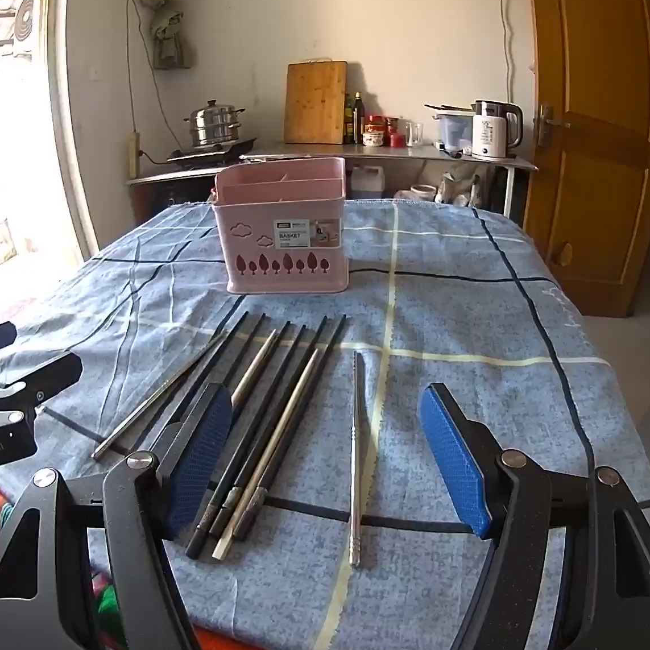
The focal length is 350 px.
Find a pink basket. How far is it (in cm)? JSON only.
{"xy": [280, 212], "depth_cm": 36.5}
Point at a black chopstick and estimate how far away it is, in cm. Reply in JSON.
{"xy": [245, 524], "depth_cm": 17.6}
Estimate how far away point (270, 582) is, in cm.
14.4
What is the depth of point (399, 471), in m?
0.20
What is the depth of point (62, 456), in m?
0.20
